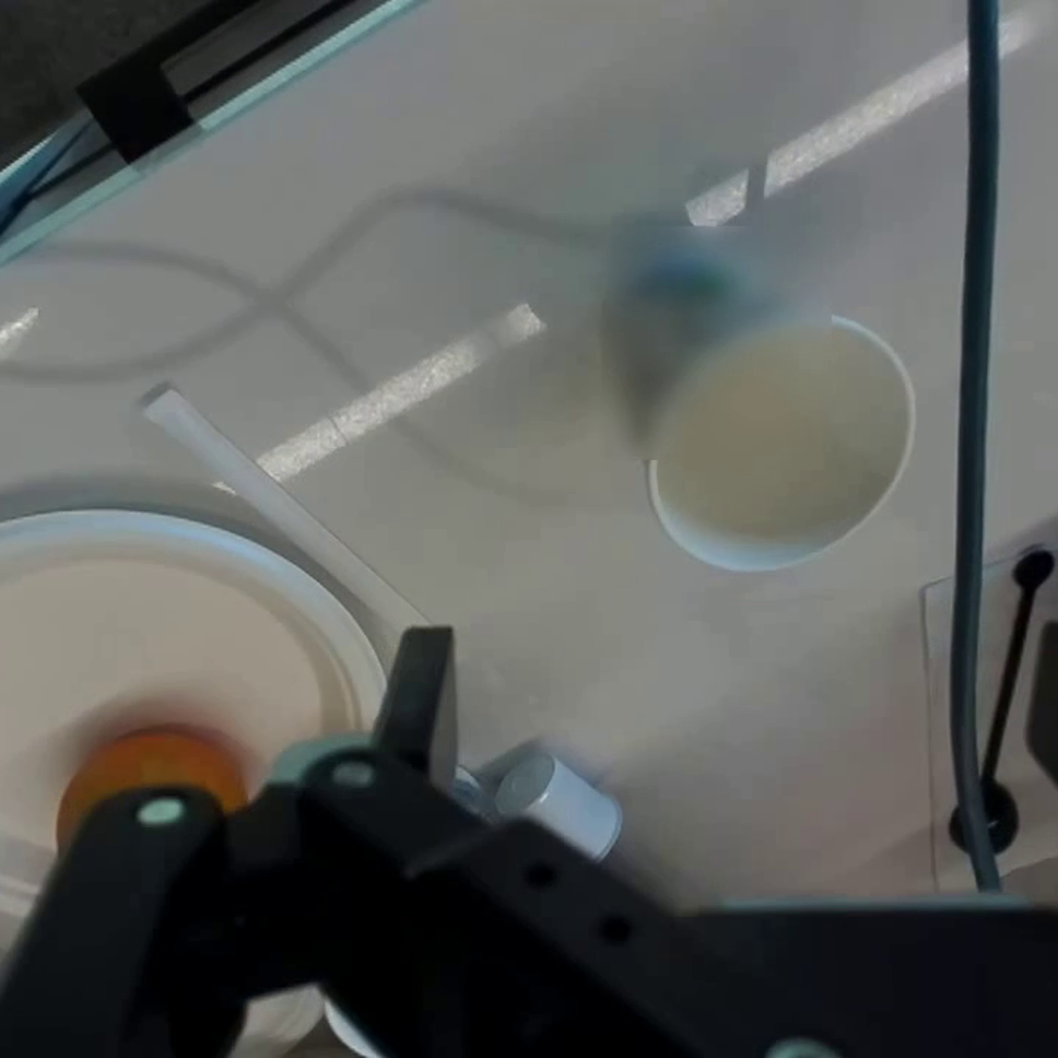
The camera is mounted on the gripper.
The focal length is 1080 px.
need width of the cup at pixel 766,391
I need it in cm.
8.5 centimeters.
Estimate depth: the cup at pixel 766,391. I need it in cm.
33.4 centimeters.
